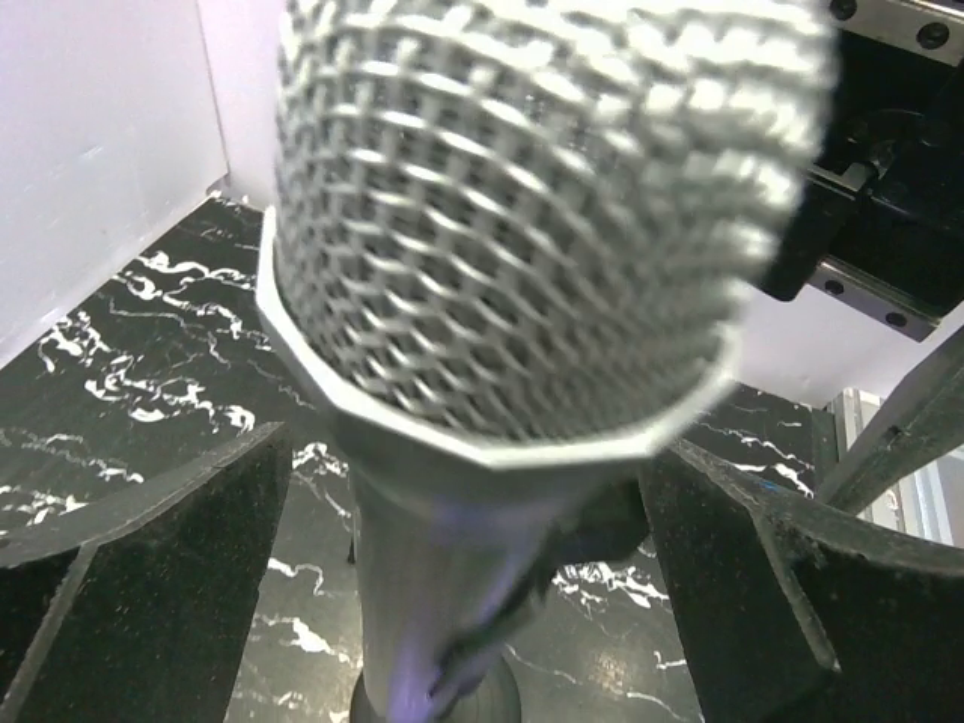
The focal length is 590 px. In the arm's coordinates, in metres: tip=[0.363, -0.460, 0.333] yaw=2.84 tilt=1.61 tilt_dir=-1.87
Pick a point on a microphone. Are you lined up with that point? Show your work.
Microphone: pixel (570, 294)
Going straight down, the gripper lands at: (398, 716)
Gap right in the picture: about 0.001 m
Gap up in the picture: about -0.041 m, after correcting for the viewing angle (in raw pixels, the point is above the landing spot)
Picture right, in the arm's axes = (cos(yaw), sin(yaw)) = (cos(2.84), sin(2.84)) = (-0.955, 0.297)
Picture up, in the arm's axes = (-sin(yaw), cos(yaw)) = (-0.297, -0.955)
Move = gap right * picture right + gap up * picture up = 0.001 * (-0.955, 0.297) + (-0.041) * (-0.297, -0.955) = (0.011, 0.039) m
Target = tip + move = (0.363, -0.460) + (0.011, 0.039) = (0.374, -0.421) m
Length of the move = sqrt(0.011^2 + 0.039^2) = 0.041 m
Lined up (within 0.02 m)? 0.041 >= 0.02, so no
